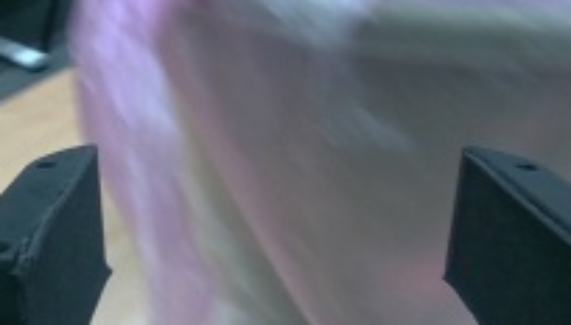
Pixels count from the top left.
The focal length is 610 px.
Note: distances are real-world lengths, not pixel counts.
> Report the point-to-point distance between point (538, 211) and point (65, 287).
It comes to 6.7 centimetres.
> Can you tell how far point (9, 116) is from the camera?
It's 46.0 centimetres away.
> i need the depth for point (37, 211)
About 8.0 centimetres.
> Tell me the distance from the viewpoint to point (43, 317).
7.5 centimetres, roughly.
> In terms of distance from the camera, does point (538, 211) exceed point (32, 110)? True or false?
False
